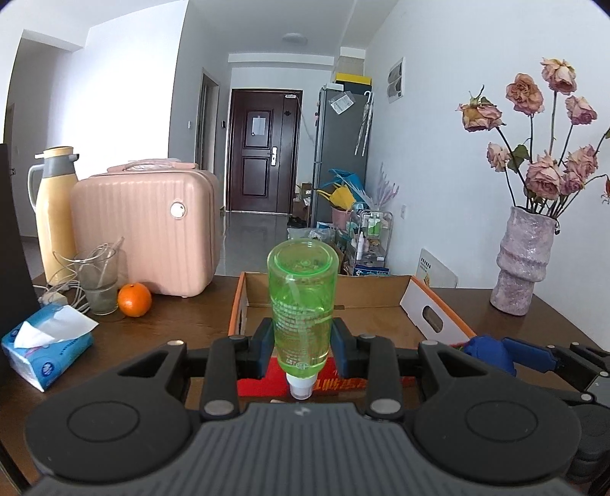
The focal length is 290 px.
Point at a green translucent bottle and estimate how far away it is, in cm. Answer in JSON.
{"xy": [304, 267], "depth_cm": 11.6}
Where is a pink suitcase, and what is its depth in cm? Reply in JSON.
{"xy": [164, 205], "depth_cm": 44.3}
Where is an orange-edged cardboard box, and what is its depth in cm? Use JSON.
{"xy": [378, 305], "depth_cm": 55.2}
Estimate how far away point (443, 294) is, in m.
0.627
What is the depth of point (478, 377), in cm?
6.4
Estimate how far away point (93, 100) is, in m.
2.118
